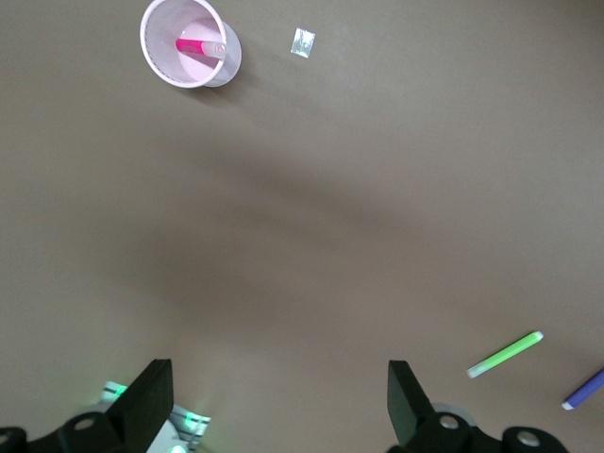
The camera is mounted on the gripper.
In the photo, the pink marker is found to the left of the gripper.
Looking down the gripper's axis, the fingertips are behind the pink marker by 224 millimetres.
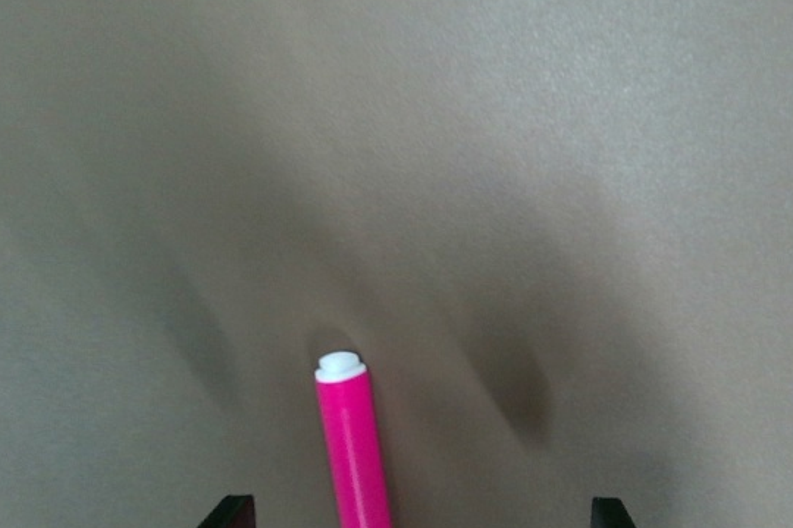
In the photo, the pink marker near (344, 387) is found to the left of the gripper.
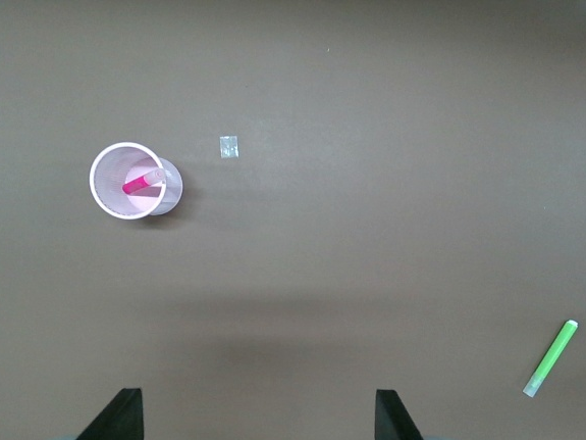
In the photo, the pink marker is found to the left of the gripper.
